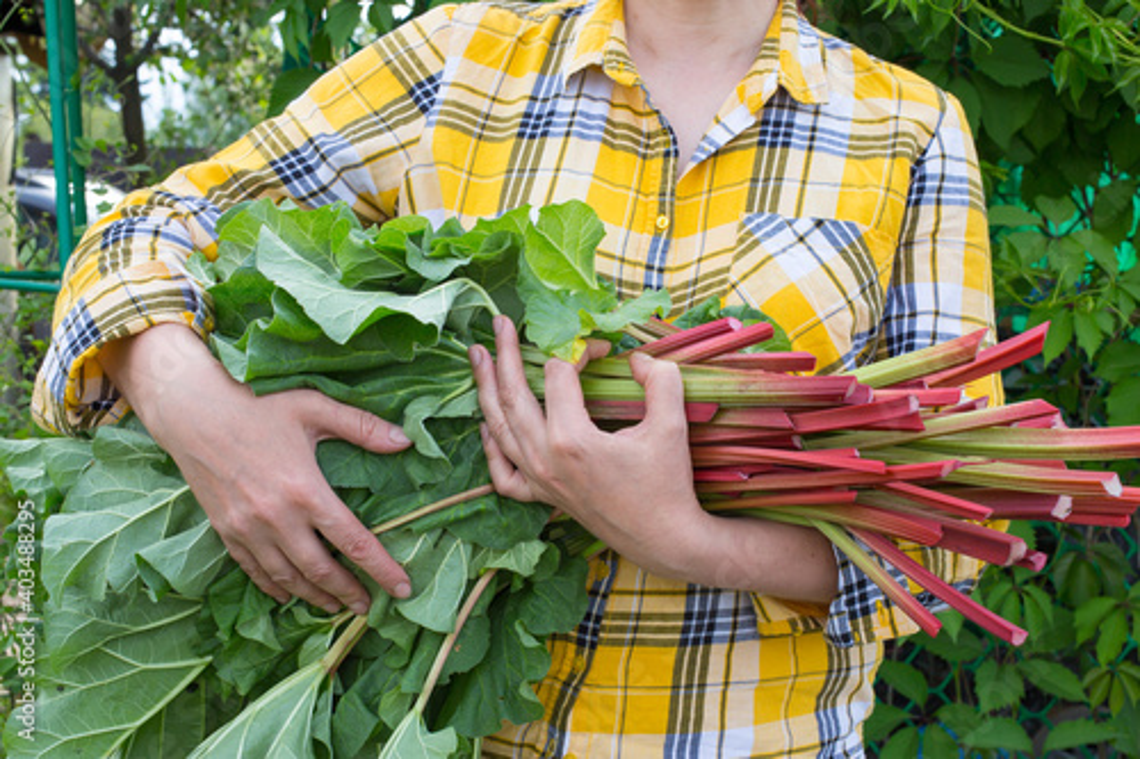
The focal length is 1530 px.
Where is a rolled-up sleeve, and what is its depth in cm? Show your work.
Location: (197, 194)
Edges: (33, 400), (448, 26)
Size in the image = √((448 - 33)² + (400 - 26)²) = 559 px
Actual size ≈ 35.8 cm
Distance = focal length · actual size / size in the image = 1530 · 35.8 / 559 = 98.0 cm
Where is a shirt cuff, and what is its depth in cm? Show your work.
Location: (103, 324)
Edges: (37, 422), (176, 274)
Size in the image = √((176 - 37)² + (422 - 274)²) = 203 px
Actual size ≈ 11.9 cm
Distance = focal length · actual size / size in the image = 1530 · 11.9 / 203 = 89.7 cm
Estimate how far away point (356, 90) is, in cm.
100.2
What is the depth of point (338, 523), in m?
0.85
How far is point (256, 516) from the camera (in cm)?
84.8
